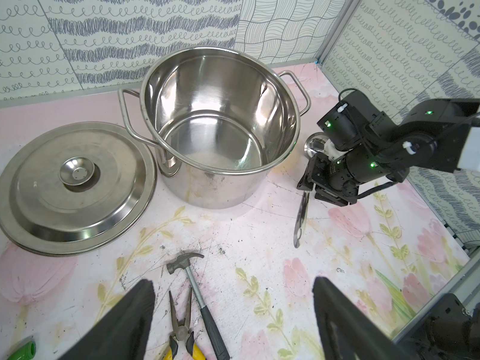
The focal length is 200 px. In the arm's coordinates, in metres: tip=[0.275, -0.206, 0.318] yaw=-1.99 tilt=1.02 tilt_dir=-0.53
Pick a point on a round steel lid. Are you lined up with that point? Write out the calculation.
Round steel lid: pixel (76, 186)
Going straight down, the gripper lands at: (202, 301)
Offset right in the image: about -0.244 m
Offset up in the image: about 0.170 m
Image right, in the arm's axes = (cos(yaw), sin(yaw)) = (cos(-1.99), sin(-1.99)) = (-0.407, -0.913)
Image up, in the arm's axes = (-sin(yaw), cos(yaw)) = (0.913, -0.407)
Move = offset right * image right + offset up * image up = -0.244 * (-0.407, -0.913) + 0.170 * (0.913, -0.407) = (0.255, 0.154) m
New position = tip + move = (0.275, -0.206) + (0.255, 0.154) = (0.530, -0.052) m
Distance to move = sqrt(0.255^2 + 0.154^2) = 0.298 m
Lined up (within 0.02 m)? 0.298 >= 0.02, so no
